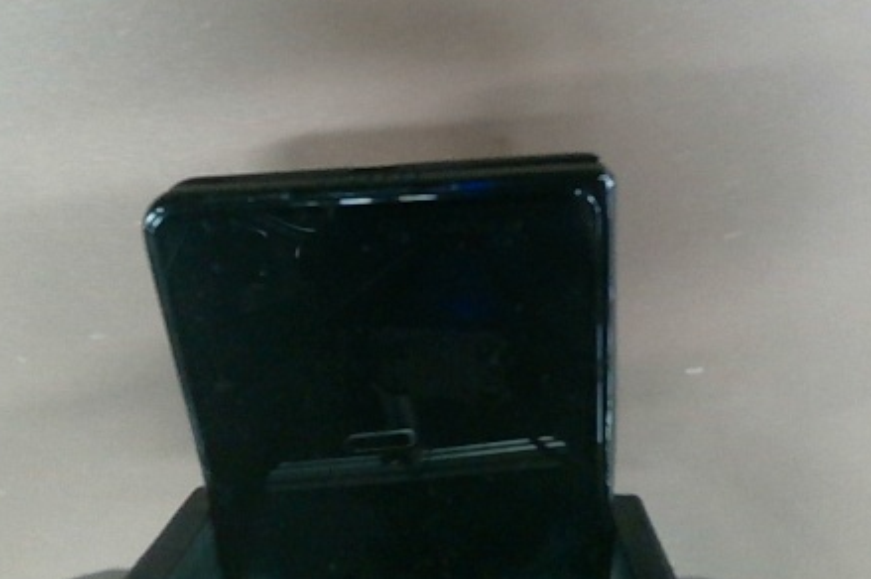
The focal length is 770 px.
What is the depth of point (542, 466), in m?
0.128
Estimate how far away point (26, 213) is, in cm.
16.9
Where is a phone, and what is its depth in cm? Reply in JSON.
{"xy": [393, 330], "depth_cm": 12.0}
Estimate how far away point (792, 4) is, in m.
0.154
